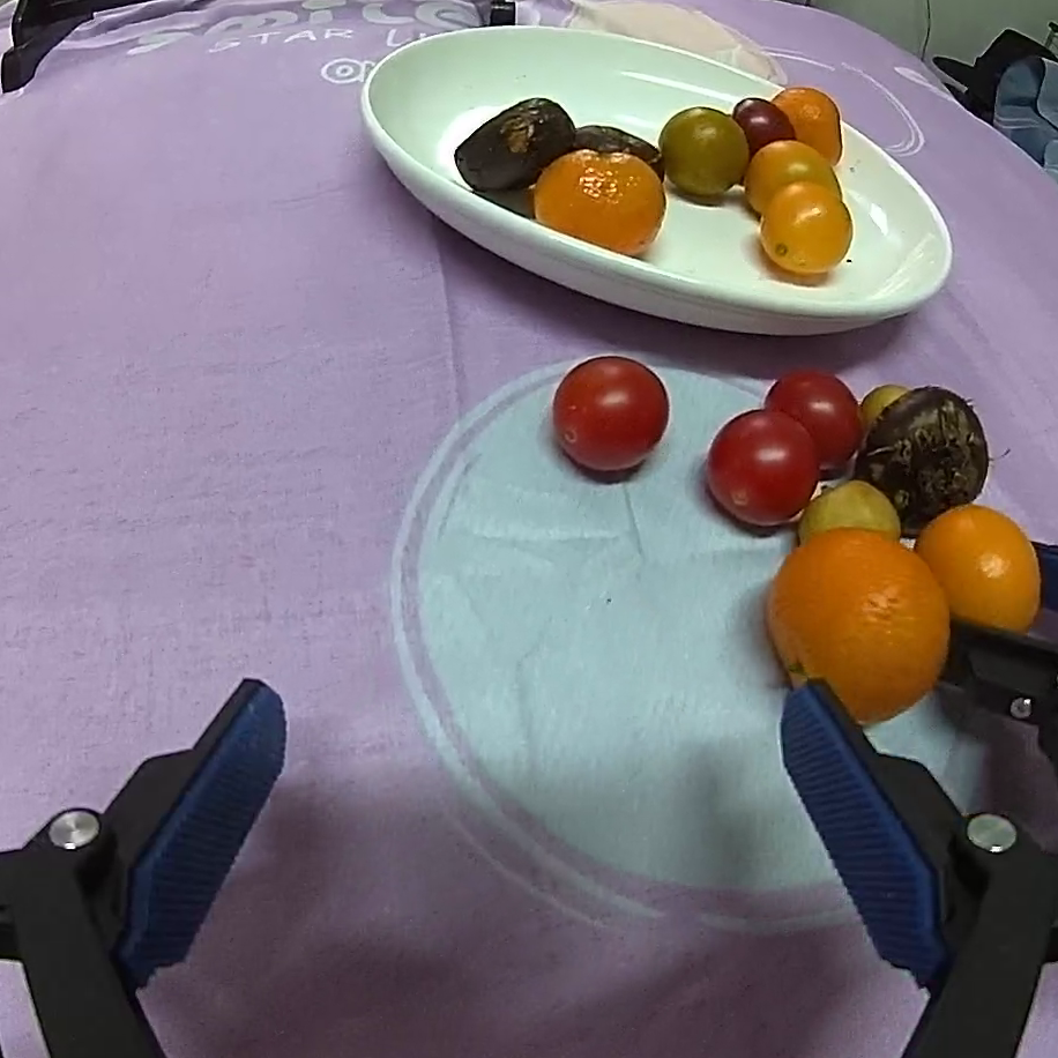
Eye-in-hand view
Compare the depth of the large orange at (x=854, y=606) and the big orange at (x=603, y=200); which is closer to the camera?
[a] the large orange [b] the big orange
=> [a] the large orange
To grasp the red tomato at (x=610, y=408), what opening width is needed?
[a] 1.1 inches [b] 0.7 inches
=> [a] 1.1 inches
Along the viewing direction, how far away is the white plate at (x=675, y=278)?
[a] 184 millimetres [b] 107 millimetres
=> [a] 184 millimetres
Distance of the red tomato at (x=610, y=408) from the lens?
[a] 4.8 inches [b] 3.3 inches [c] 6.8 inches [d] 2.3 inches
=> [c] 6.8 inches
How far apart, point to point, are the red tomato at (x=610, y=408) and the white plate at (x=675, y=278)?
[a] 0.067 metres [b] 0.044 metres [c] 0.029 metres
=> [b] 0.044 metres
